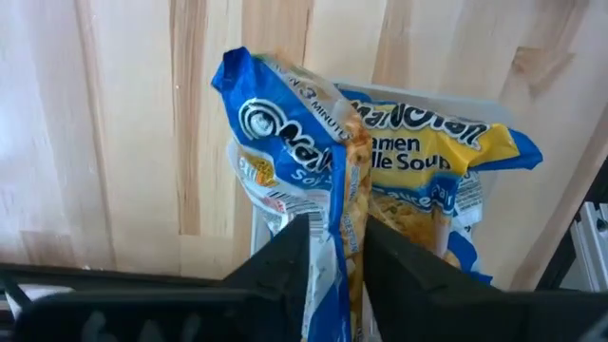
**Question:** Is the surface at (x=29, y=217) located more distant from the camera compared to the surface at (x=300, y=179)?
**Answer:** Yes

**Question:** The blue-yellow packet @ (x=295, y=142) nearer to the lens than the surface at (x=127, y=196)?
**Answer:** Yes

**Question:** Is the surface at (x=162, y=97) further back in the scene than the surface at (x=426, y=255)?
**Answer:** Yes

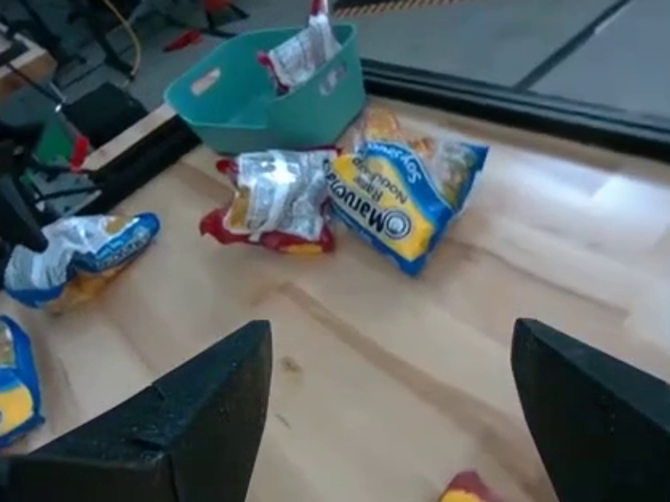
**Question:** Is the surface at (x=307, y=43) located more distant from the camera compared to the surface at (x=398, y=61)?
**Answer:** No

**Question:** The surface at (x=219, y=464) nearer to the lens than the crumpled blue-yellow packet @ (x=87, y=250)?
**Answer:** Yes

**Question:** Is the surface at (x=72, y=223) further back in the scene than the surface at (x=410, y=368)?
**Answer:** Yes

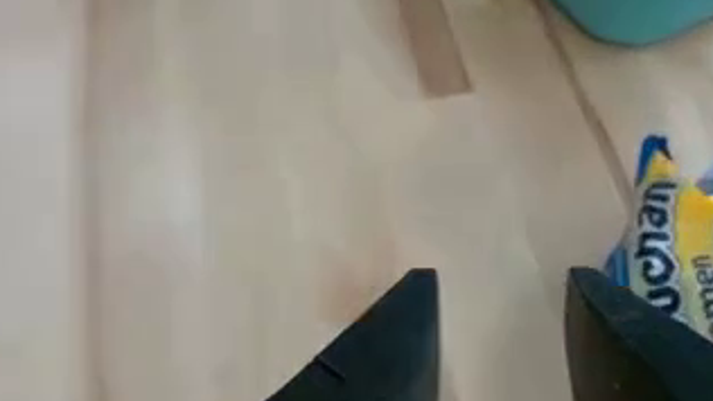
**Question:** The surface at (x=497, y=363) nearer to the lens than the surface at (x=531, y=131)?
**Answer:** Yes

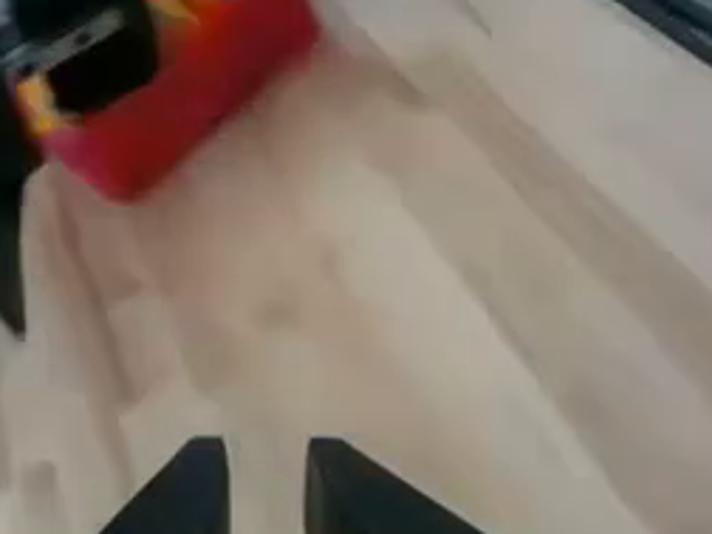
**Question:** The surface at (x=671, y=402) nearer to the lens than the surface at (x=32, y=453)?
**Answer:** Yes

